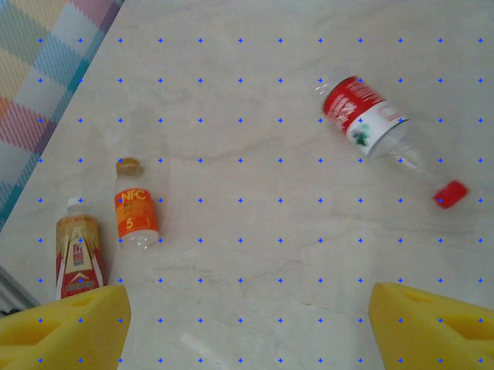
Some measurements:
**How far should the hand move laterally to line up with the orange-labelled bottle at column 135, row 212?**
17 centimeters to the left

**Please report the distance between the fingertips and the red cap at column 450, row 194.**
Approximately 32 centimeters

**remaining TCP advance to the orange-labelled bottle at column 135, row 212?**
Approximately 33 centimeters

